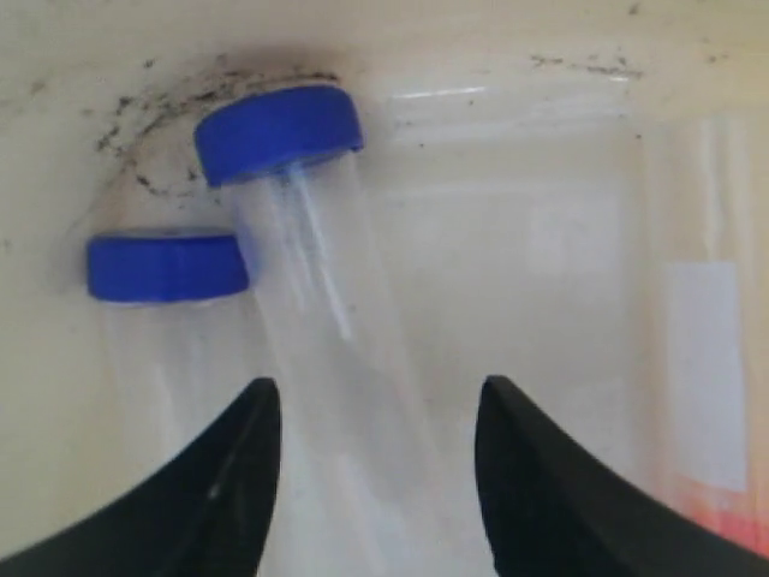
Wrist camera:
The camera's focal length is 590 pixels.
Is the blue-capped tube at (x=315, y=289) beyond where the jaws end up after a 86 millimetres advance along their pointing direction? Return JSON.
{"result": false}

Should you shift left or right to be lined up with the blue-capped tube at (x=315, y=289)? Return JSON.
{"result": "left"}

